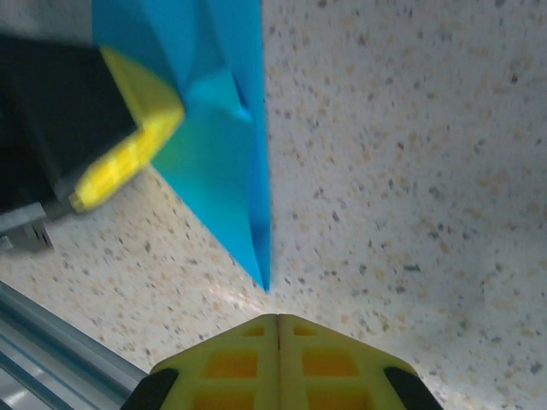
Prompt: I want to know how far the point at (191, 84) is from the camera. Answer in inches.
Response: 6.2

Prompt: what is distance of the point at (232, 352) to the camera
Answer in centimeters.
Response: 7.2

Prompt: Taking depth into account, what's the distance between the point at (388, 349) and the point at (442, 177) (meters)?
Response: 0.067

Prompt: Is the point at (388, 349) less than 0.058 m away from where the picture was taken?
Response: No

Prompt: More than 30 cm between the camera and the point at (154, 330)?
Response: No

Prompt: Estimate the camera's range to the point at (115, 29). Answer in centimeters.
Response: 17.7

